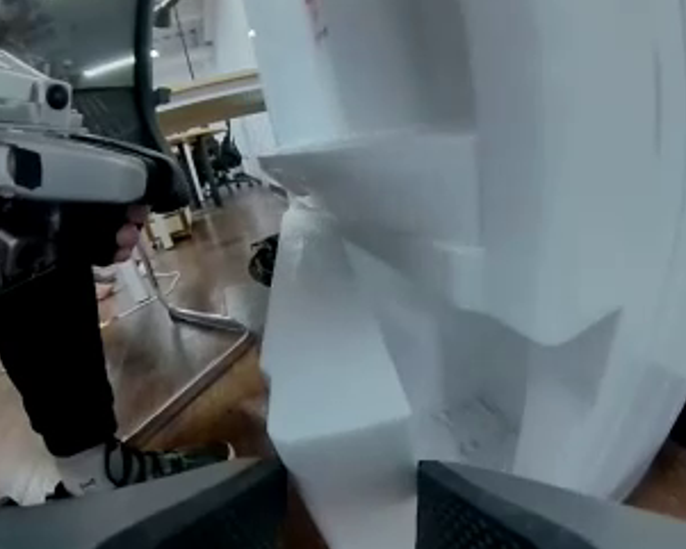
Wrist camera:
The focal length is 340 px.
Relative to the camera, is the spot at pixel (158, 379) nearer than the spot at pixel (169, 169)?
No
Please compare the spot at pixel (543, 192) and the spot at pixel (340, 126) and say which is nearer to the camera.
The spot at pixel (543, 192)
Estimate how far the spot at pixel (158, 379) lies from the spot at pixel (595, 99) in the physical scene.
About 92 cm
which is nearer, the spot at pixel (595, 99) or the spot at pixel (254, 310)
The spot at pixel (595, 99)
